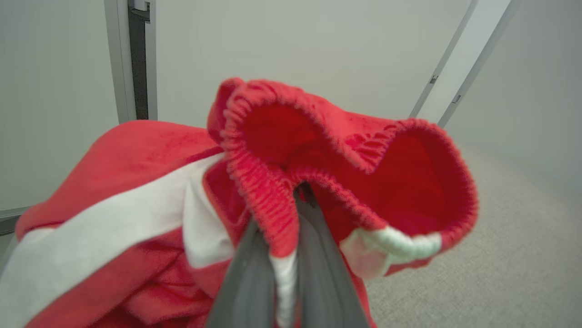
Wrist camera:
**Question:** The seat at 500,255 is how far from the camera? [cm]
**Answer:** Around 24.3 centimetres.

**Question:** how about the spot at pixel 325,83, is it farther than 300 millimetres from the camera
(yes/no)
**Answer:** Yes

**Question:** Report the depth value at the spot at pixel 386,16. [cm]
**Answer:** 65.3 centimetres, roughly.

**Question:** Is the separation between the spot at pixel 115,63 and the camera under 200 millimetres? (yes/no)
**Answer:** No

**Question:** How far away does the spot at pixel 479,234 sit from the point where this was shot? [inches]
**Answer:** It's 10.4 inches away.

